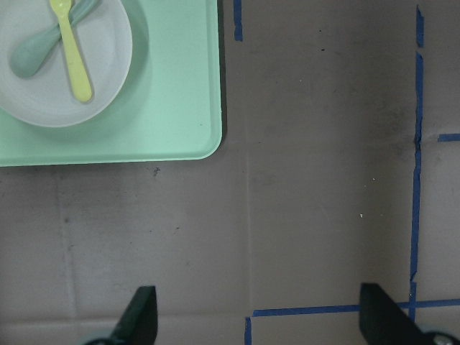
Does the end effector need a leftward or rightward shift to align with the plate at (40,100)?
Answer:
Left!
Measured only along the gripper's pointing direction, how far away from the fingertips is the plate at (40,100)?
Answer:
Approx. 279 mm.
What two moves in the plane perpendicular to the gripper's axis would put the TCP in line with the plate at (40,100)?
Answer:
258 mm to the left / 126 mm up.
